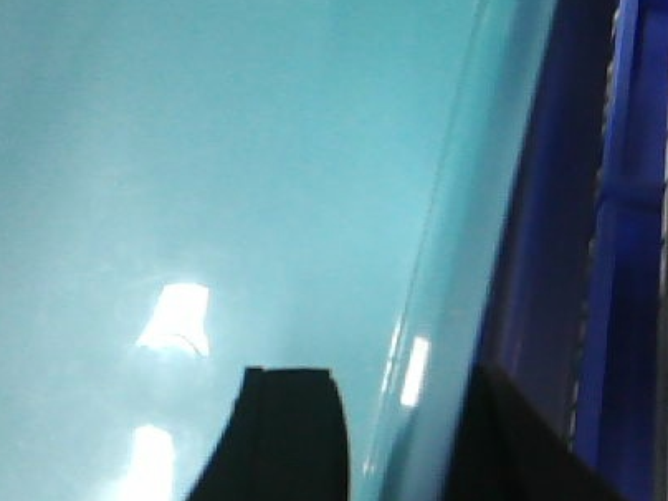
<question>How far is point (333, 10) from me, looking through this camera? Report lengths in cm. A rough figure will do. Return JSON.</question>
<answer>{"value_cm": 22}</answer>
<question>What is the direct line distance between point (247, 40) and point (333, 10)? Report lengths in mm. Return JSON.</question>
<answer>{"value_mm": 26}</answer>
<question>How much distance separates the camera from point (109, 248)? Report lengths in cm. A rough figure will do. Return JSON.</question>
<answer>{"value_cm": 21}</answer>
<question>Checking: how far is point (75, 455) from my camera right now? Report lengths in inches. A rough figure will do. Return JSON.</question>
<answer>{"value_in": 8}</answer>
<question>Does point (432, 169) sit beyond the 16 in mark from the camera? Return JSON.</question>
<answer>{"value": false}</answer>
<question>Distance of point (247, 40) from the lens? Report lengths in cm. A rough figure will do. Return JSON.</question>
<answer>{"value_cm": 21}</answer>
